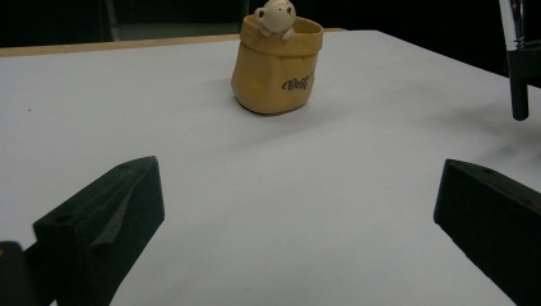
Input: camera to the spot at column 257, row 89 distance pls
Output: Around 256mm.
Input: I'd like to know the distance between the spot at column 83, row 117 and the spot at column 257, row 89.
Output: Around 152mm.
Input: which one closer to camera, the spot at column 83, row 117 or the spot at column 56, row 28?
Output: The spot at column 83, row 117.
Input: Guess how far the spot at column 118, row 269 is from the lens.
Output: Around 67mm.
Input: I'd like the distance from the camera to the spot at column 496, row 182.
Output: Around 71mm.
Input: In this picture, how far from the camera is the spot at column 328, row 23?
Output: Around 1530mm.
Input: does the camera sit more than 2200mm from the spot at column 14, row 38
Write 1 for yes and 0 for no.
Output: 0
